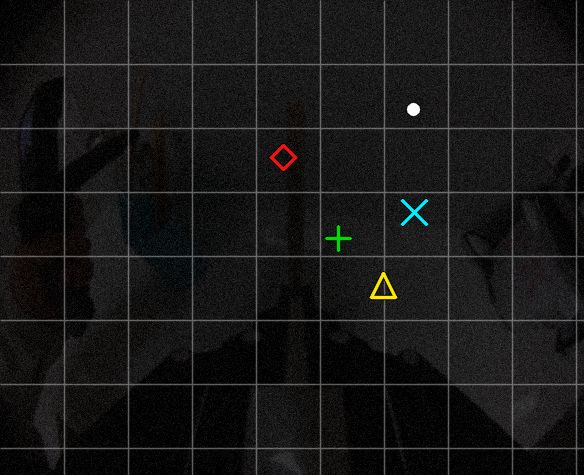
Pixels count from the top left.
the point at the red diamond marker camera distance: 0.330 meters.
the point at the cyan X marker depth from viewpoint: 0.388 meters.
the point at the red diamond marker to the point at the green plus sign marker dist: 0.169 meters.
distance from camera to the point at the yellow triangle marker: 0.338 meters.
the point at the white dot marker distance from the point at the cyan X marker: 0.208 meters.
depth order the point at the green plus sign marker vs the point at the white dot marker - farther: The point at the green plus sign marker.
